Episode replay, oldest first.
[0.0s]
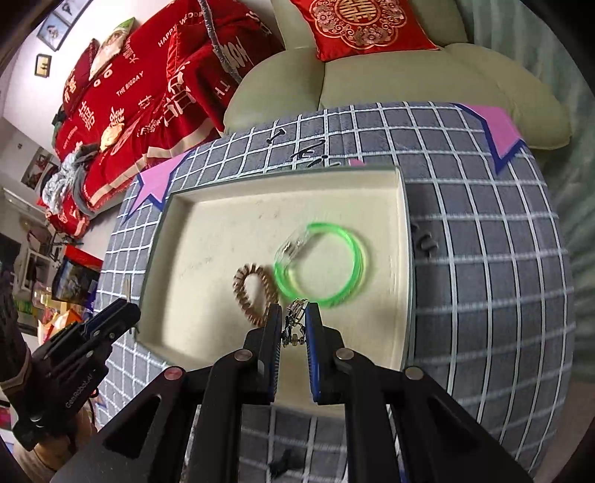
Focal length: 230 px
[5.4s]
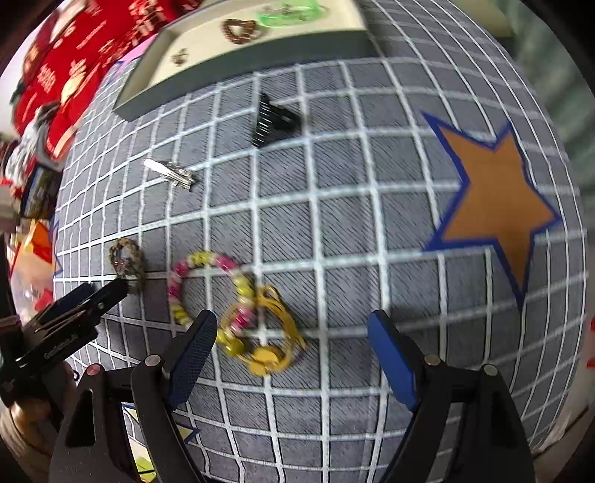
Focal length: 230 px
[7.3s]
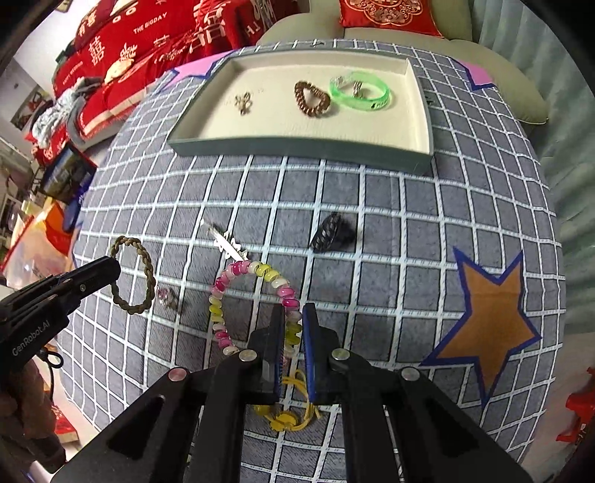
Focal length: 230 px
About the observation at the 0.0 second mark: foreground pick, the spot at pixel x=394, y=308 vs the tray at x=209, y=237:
spot at pixel x=394, y=308
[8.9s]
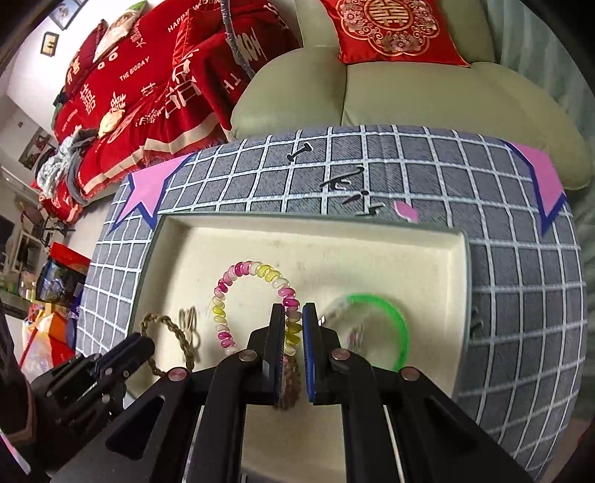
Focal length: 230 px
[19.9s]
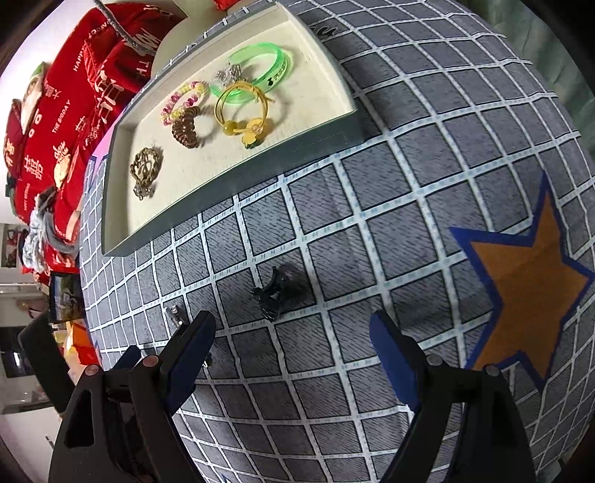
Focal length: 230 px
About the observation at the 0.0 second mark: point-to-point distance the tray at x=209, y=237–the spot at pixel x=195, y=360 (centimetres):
14.7
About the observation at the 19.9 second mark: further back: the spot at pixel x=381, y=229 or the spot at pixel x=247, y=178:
spot at pixel x=247, y=178
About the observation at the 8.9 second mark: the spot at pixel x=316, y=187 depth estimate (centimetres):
21.6
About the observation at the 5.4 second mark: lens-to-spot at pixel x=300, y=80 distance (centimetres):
15.2
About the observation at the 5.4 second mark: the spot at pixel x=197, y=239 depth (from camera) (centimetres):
16.0
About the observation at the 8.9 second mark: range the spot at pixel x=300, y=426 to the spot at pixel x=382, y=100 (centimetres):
55.0
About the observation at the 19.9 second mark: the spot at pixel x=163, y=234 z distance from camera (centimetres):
20.2
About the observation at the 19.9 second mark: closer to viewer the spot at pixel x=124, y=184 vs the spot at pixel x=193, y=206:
spot at pixel x=193, y=206
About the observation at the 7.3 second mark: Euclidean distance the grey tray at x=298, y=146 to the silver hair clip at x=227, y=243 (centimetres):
11.2
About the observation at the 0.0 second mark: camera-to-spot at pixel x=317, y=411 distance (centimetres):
14.0
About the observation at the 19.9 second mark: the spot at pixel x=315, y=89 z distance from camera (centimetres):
14.3
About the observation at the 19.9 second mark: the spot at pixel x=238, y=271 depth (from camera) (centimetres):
16.3
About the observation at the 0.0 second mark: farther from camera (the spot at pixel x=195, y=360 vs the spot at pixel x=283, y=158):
spot at pixel x=283, y=158
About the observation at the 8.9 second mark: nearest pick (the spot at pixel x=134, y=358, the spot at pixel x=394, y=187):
spot at pixel x=134, y=358
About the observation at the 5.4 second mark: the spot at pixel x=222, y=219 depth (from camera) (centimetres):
15.7
